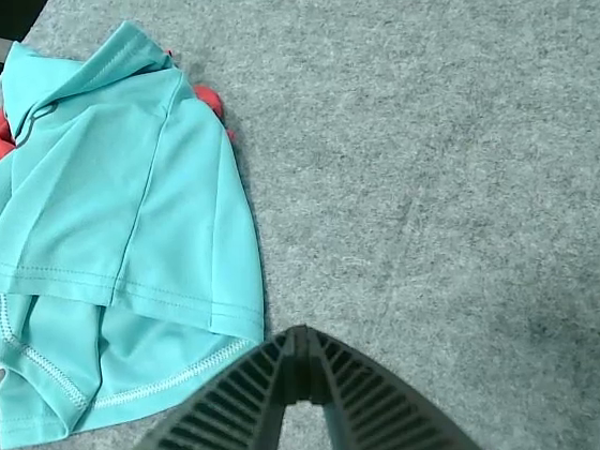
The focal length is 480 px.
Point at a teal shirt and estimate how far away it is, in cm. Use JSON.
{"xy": [115, 223], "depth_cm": 29.6}
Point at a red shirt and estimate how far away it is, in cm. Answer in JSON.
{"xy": [210, 101], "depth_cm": 33.4}
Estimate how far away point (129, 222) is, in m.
0.30
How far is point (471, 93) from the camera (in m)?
0.30
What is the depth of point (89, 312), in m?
0.29
